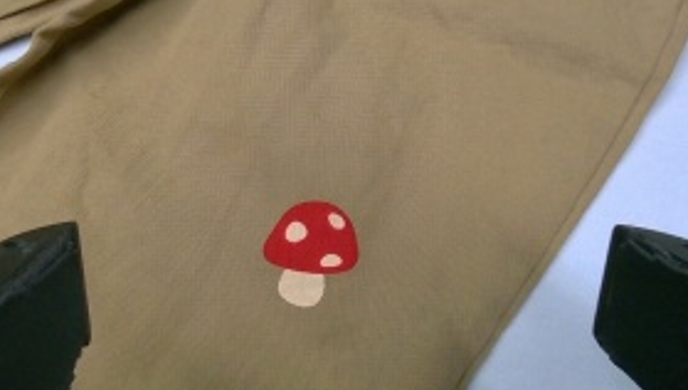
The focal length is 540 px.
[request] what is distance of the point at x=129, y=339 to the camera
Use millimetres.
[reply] 124
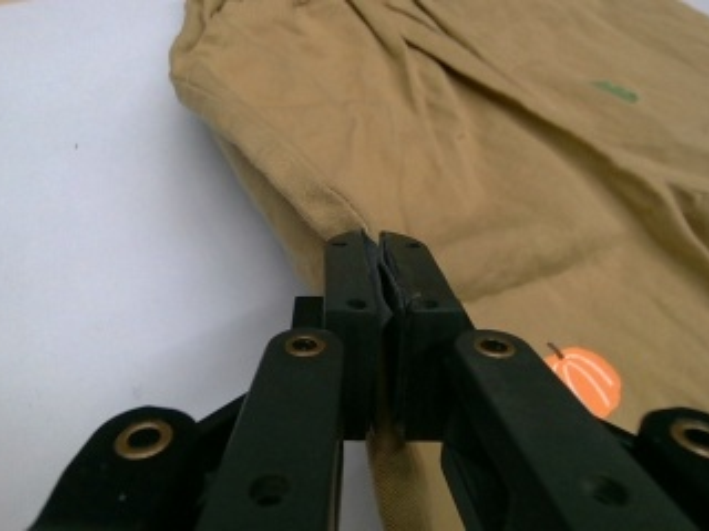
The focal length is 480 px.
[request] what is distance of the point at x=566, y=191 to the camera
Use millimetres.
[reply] 189
